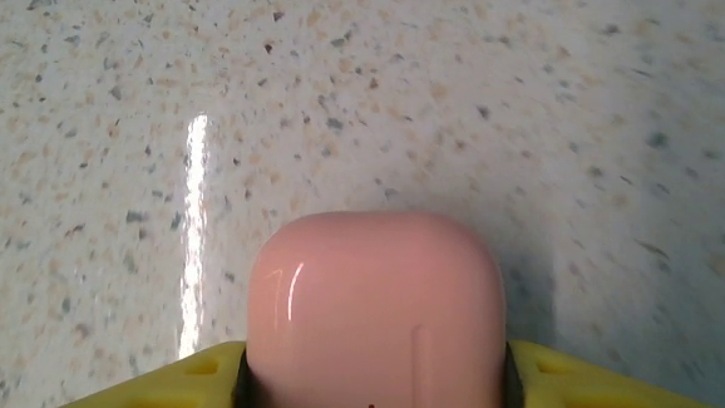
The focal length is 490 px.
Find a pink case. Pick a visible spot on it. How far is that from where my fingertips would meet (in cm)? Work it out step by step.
Where the fingertips would meet: at (377, 370), depth: about 9.3 cm
Pink case: at (375, 352), depth: about 7.6 cm
Ahead = object depth - fingertip depth = 7.6 - 9.3 = -1.7 cm
Right of the fingertips: about -0.1 cm
Down from the fingertips: about -0.9 cm
Total distance = sqrt(ahead^2 + right^2 + down^2) = sqrt((-1.7)^2 + (-0.1)^2 + (-0.9)^2) = 1.9 cm
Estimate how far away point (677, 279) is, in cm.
10.7
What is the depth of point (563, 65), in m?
0.11
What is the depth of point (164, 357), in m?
0.12
